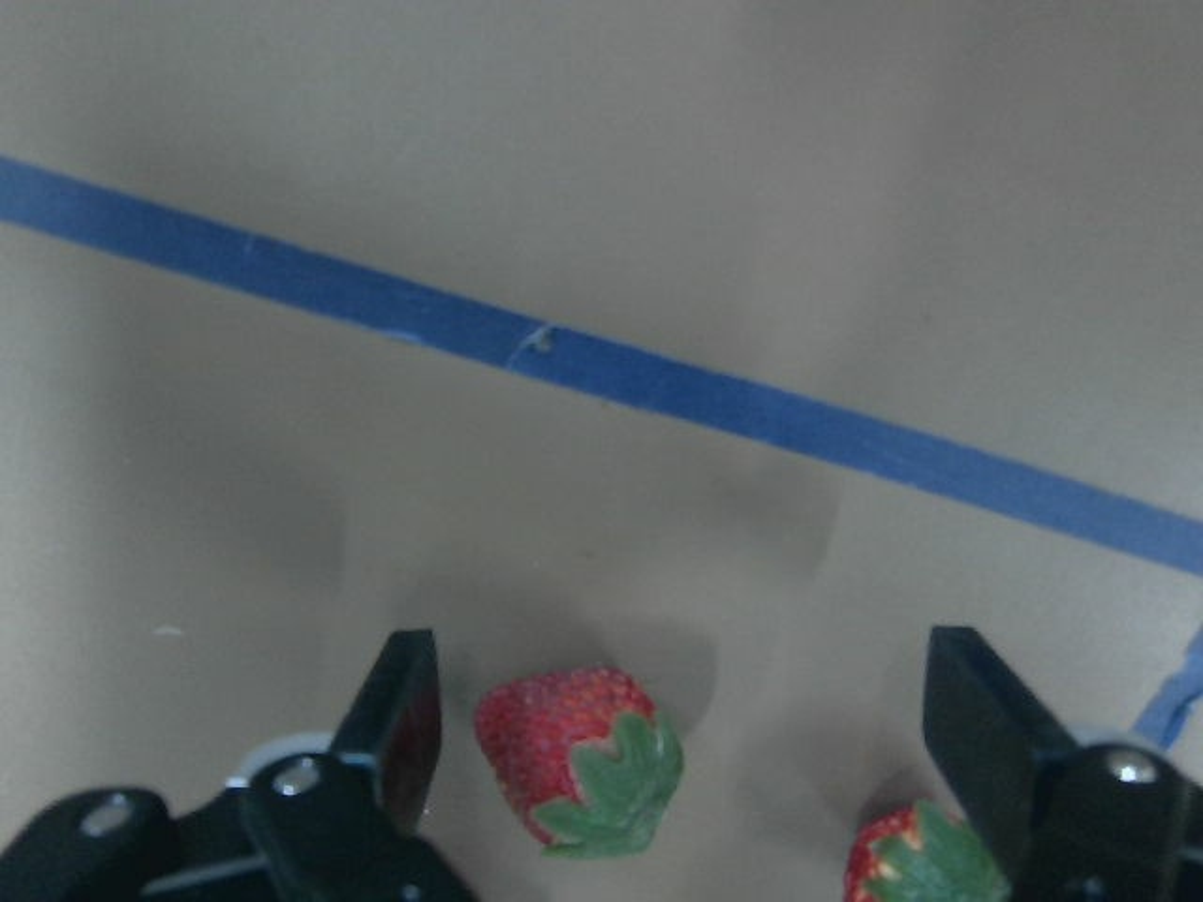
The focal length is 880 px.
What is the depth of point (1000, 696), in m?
0.122
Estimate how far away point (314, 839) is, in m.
0.091
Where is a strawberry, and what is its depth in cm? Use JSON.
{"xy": [583, 750], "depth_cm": 14.1}
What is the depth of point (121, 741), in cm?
17.1
